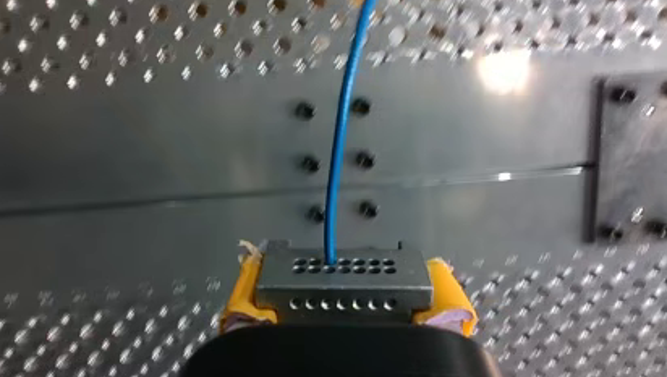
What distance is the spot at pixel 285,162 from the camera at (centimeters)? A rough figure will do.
I'd say 27 centimeters.
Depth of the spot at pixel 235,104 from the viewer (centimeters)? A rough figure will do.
Approximately 26 centimeters.
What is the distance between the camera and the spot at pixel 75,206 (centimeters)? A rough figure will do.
Close to 28 centimeters.
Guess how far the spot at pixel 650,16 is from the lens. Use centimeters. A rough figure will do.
Roughly 26 centimeters.
